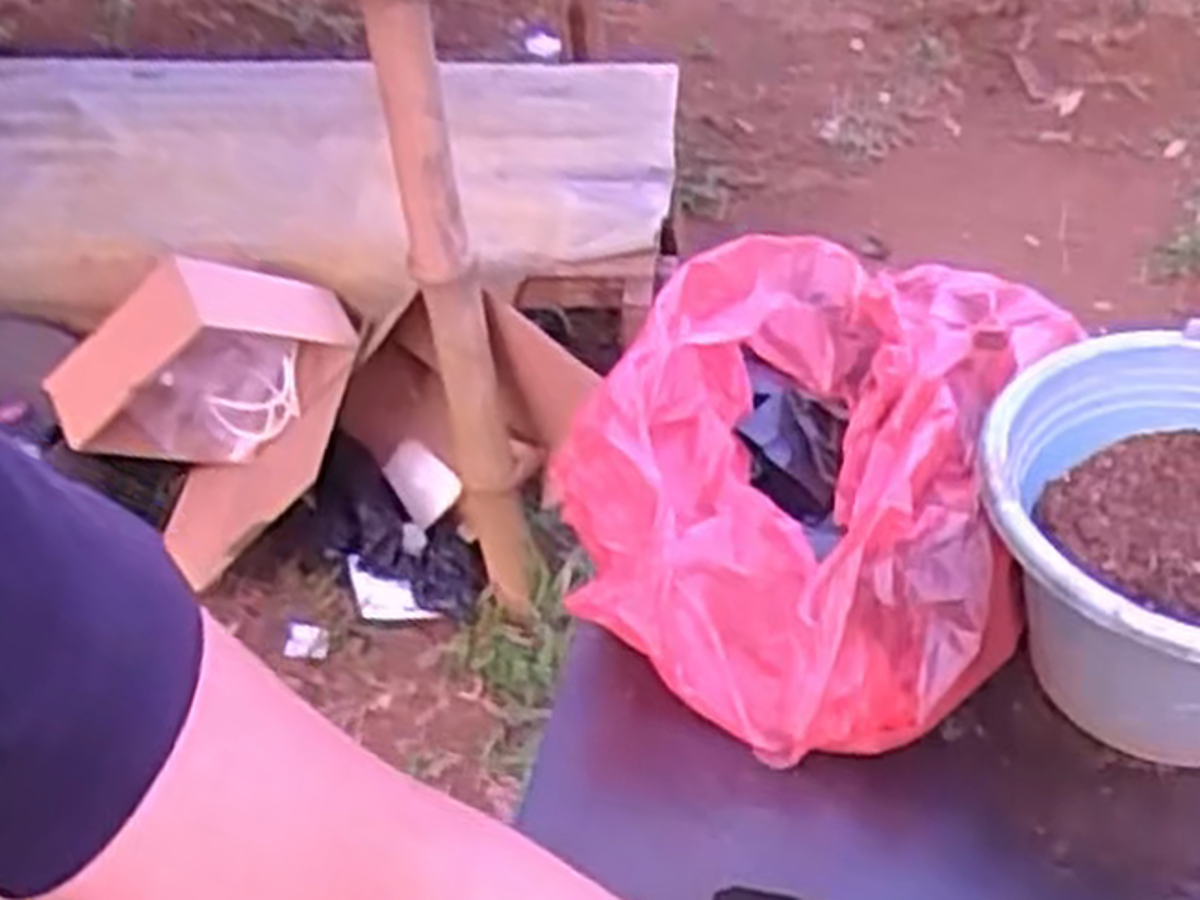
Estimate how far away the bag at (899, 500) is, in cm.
90.9
